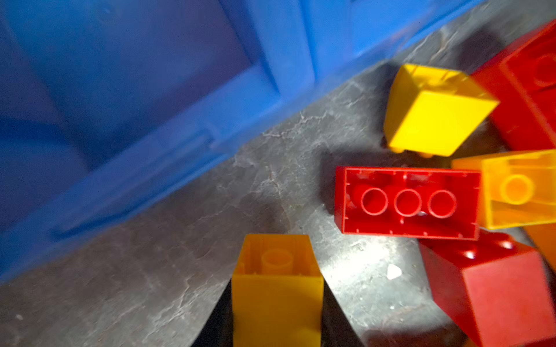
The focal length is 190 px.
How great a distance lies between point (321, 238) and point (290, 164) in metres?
0.047

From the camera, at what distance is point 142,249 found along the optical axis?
0.132 m

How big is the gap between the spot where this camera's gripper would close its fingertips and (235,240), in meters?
0.042

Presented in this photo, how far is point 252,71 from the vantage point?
6.3cm

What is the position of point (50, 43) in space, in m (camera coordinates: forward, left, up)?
(0.125, 0.144, 0.077)

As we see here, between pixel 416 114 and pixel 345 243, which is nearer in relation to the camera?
pixel 416 114

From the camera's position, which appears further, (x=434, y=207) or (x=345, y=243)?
(x=345, y=243)

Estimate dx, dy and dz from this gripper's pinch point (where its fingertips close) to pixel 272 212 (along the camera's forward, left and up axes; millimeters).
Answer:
(30, 1, 27)

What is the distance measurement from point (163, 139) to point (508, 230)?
18.8cm

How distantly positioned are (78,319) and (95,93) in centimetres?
14.9

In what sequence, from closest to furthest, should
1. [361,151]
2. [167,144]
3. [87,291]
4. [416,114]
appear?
[167,144]
[416,114]
[361,151]
[87,291]

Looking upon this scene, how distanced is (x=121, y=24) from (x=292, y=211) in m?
0.150

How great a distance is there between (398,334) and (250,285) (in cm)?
11.6

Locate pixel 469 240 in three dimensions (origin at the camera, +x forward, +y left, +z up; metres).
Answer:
(0.098, -0.098, -0.032)

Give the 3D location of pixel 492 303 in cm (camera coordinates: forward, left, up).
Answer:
(8.9, -9.8, -5.6)

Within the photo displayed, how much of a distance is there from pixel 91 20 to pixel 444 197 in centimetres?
22.5

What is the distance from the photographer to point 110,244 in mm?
134

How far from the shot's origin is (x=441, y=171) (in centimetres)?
9.4

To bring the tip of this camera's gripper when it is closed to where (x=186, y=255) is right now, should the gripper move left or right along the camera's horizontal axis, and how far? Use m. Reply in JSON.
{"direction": "left", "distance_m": 0.059}

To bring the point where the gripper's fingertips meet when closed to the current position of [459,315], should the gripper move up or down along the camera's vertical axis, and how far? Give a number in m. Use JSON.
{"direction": "down", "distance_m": 0.018}

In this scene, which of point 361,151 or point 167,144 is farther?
point 361,151

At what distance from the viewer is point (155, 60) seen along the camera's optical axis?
120 millimetres

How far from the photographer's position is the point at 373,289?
12.2cm

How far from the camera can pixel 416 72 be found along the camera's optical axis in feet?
0.339

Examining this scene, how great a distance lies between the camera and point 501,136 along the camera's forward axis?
11.1 cm

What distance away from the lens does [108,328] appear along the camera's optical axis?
0.138 m

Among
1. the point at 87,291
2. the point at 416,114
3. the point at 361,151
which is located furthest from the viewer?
the point at 87,291
